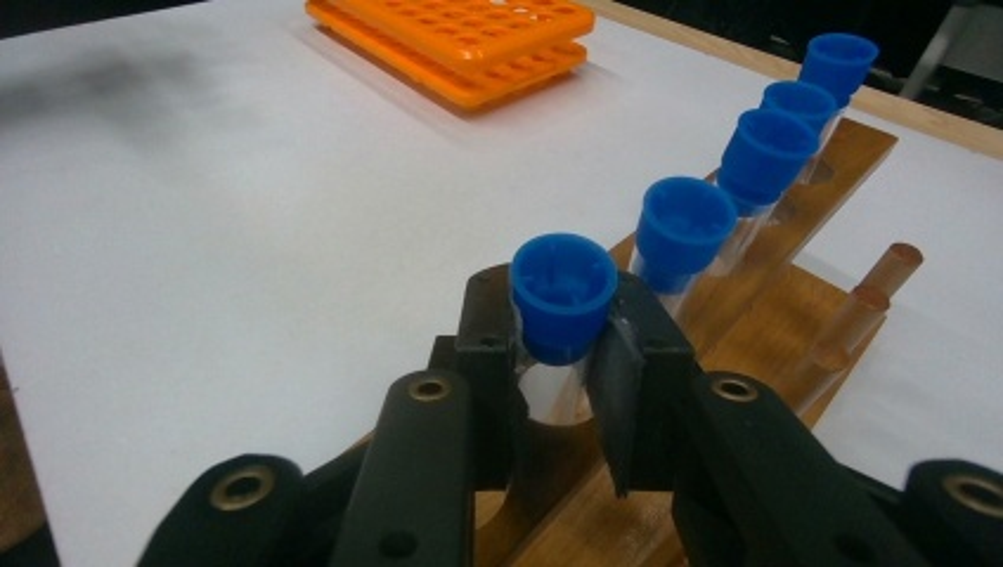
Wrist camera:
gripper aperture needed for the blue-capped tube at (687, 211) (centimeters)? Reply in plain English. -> A grasp on the blue-capped tube at (687, 211) requires a jaw opening of about 1.2 centimeters.
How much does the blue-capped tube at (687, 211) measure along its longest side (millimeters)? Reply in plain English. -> From one end to the other, the blue-capped tube at (687, 211) is roughly 19 millimeters.
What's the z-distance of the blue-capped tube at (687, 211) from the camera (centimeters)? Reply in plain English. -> The blue-capped tube at (687, 211) appears at a camera distance of 8.0 centimeters.
